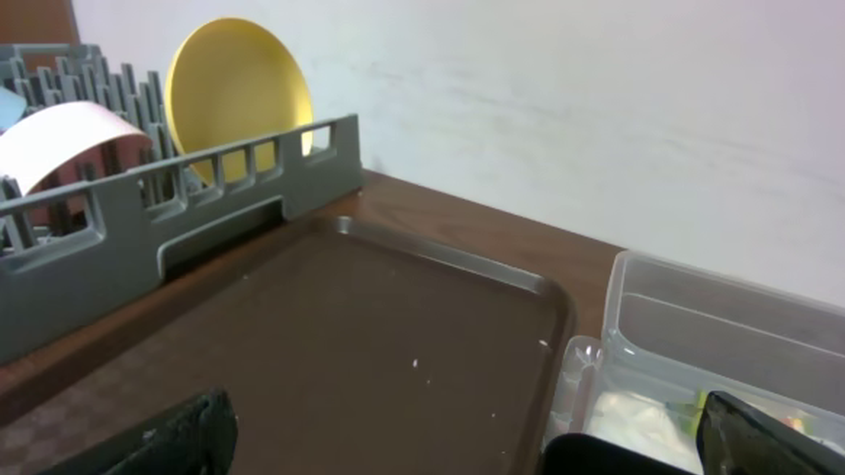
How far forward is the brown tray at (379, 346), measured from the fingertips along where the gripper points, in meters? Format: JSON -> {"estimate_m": 0.238}
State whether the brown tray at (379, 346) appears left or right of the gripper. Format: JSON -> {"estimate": "left"}
